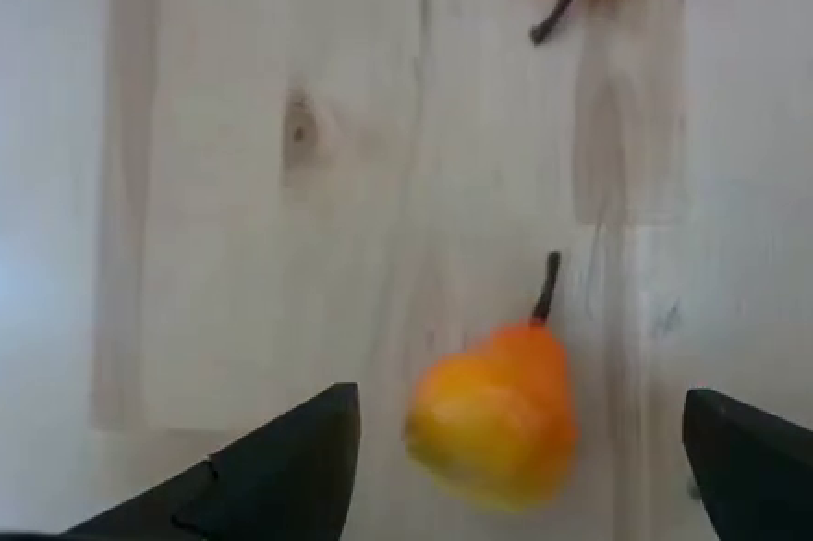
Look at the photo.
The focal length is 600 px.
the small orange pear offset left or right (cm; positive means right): -0.6
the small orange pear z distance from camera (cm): 9.9
